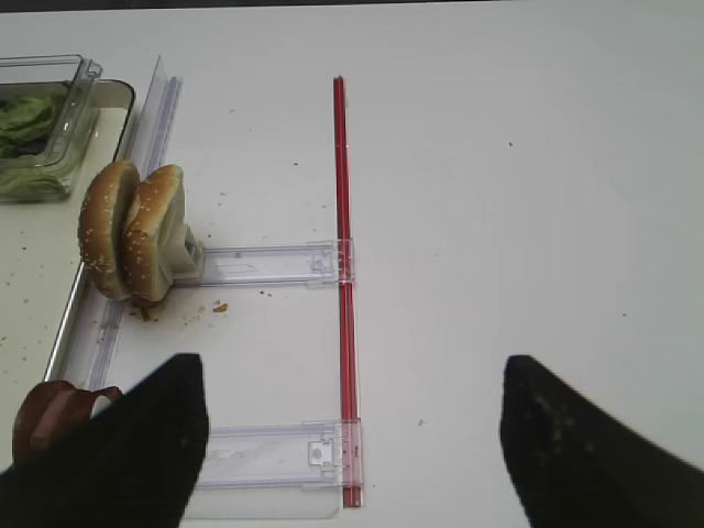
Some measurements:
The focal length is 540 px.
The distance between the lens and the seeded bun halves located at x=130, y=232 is 0.327 metres.
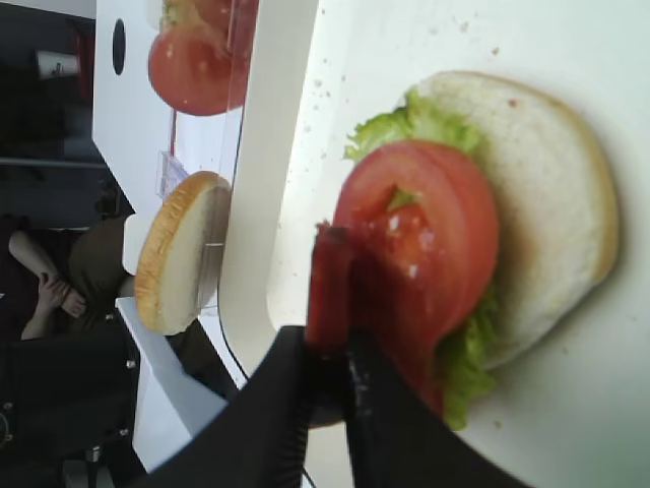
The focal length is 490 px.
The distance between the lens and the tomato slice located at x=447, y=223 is 0.115 metres.
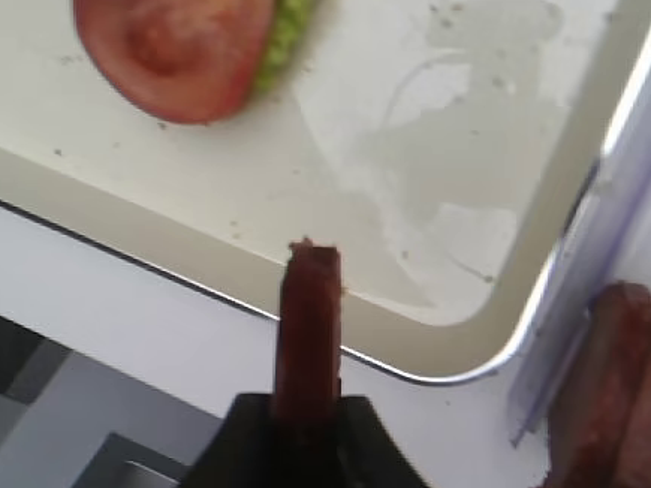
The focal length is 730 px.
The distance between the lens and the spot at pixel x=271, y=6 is 0.208 metres.
